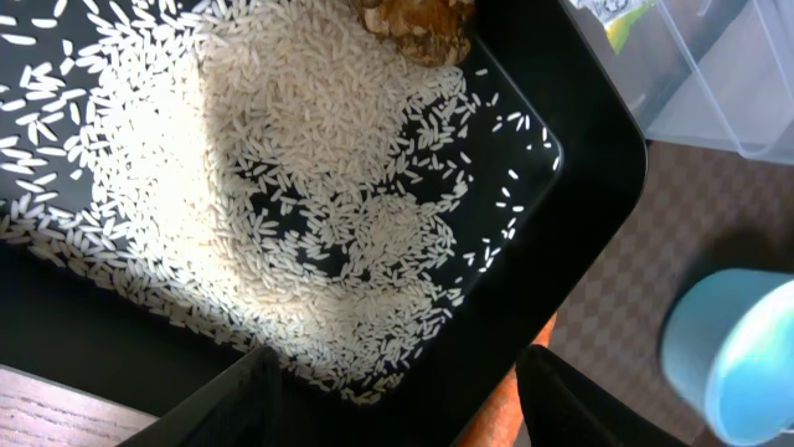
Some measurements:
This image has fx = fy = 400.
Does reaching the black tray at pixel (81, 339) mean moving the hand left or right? Left.
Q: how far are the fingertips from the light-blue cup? 25.6 cm.
